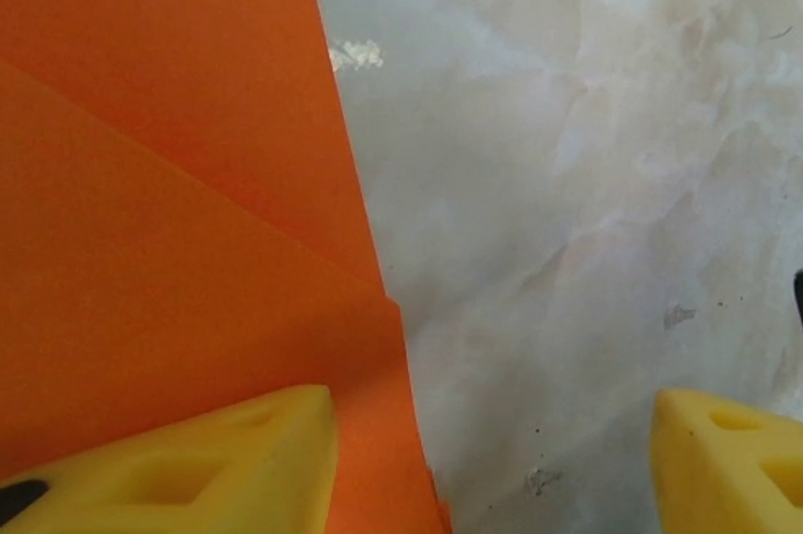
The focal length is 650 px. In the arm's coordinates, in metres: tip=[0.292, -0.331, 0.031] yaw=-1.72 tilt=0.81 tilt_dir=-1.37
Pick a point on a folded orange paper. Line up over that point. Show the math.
Folded orange paper: pixel (136, 192)
Where the gripper would land: (419, 375)
Gap right in the picture ≈ -0.040 m
Gap up in the picture ≈ 0.036 m
Picture right, in the arm's axes = (cos(yaw), sin(yaw)) = (cos(-1.72), sin(-1.72)) = (-0.149, -0.989)
Picture up, in the arm's axes = (-sin(yaw), cos(yaw)) = (0.989, -0.149)
Move = gap right * picture right + gap up * picture up = -0.040 * (-0.149, -0.989) + 0.036 * (0.989, -0.149) = (0.042, 0.034) m
Target = tip + move = (0.292, -0.331) + (0.042, 0.034) = (0.334, -0.297) m
Distance to move = sqrt(0.042^2 + 0.034^2) = 0.054 m
Lined up before moving (within 0.02 m)? 0.054 >= 0.02, so no
